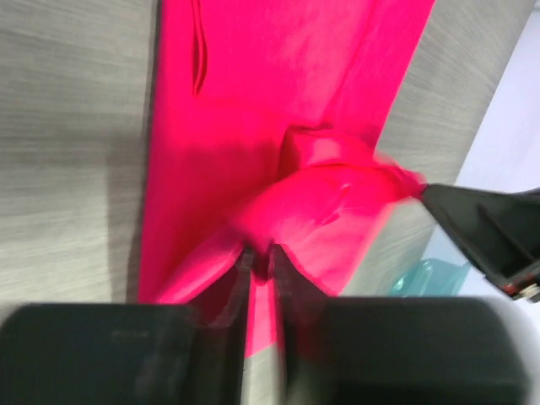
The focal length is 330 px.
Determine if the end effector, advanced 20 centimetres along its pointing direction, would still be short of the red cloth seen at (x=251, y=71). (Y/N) N
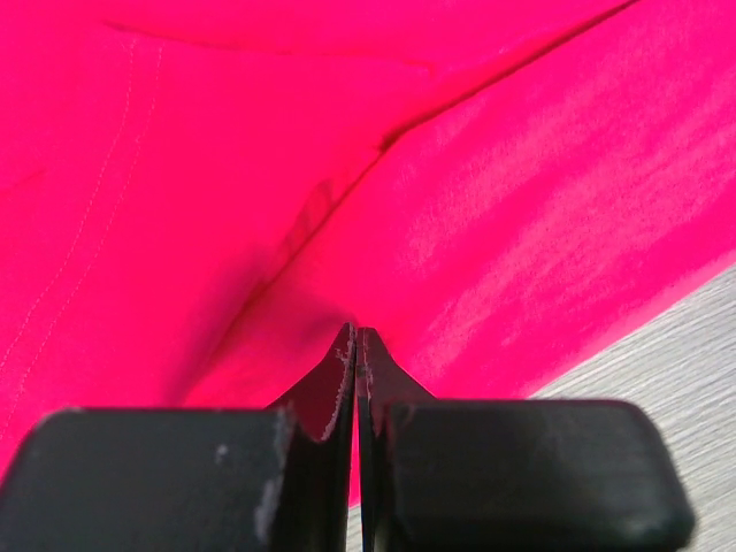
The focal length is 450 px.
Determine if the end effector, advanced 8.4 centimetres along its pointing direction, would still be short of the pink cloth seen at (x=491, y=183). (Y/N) N
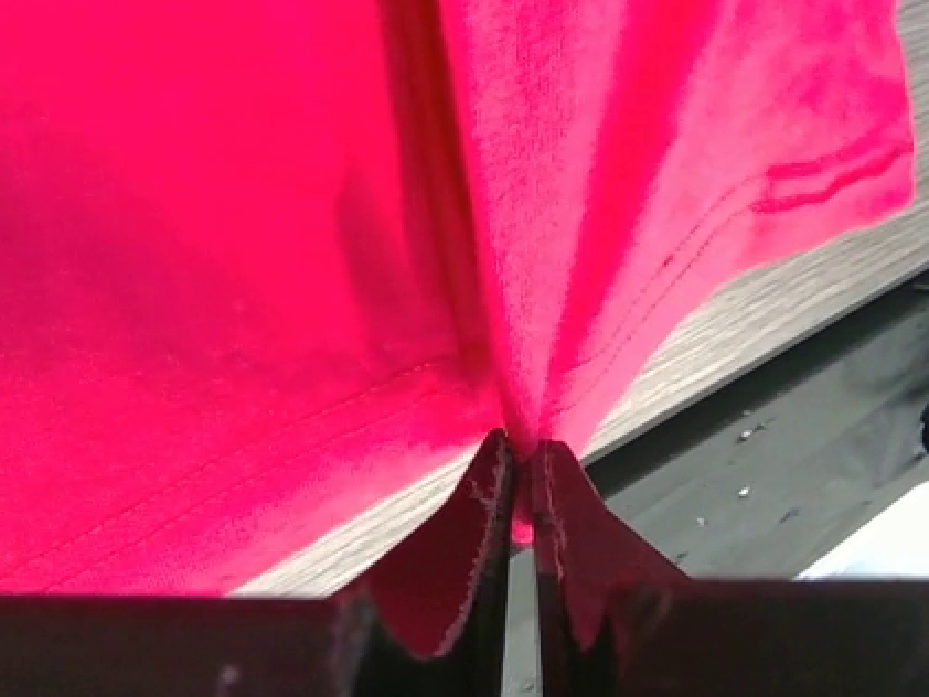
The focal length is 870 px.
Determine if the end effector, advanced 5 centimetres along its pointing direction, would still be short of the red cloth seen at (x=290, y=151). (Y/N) N
